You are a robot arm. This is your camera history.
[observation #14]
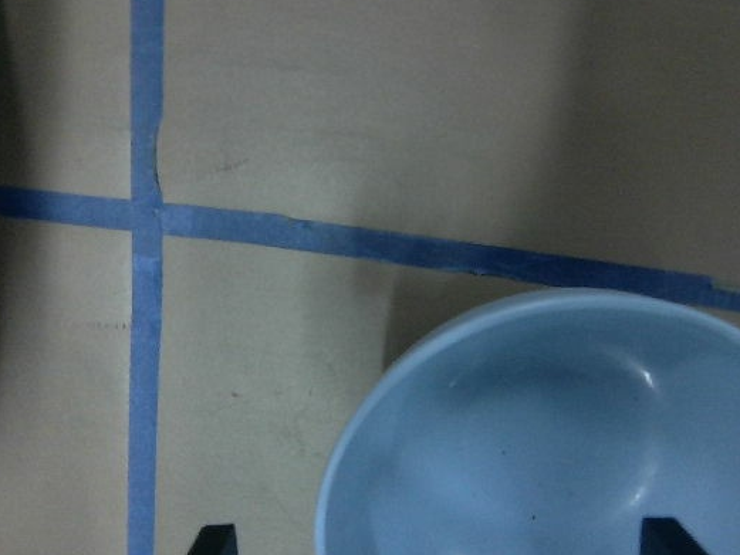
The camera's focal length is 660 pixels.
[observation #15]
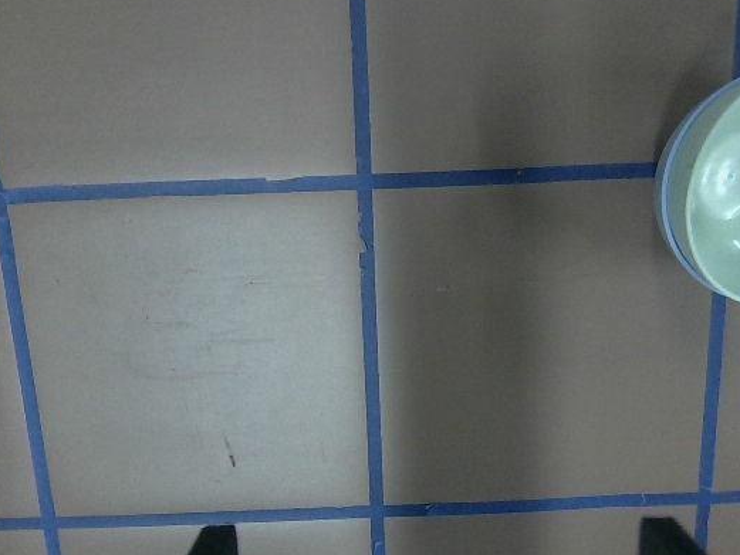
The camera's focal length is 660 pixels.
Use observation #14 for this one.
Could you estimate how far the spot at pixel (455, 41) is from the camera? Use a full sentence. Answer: In camera coordinates, the spot at pixel (455, 41) has a depth of 189 millimetres.
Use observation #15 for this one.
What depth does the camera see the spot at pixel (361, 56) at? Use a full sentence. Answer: The camera is separated from the spot at pixel (361, 56) by 419 millimetres.
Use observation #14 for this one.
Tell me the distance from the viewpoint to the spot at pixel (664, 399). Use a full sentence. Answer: The spot at pixel (664, 399) lies at roughly 194 millimetres from the camera.
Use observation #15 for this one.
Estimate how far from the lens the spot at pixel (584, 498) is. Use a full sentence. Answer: The z-distance from the camera to the spot at pixel (584, 498) is 474 millimetres.
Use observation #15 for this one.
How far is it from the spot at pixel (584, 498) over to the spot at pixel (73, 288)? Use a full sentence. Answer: The spot at pixel (584, 498) and the spot at pixel (73, 288) sit about 390 millimetres from each other.
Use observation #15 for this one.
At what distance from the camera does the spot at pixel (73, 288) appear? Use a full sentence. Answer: The z-distance from the camera to the spot at pixel (73, 288) is 449 millimetres.
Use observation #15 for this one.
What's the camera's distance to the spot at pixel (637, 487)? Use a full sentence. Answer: The distance between the lens and the spot at pixel (637, 487) is 472 millimetres.
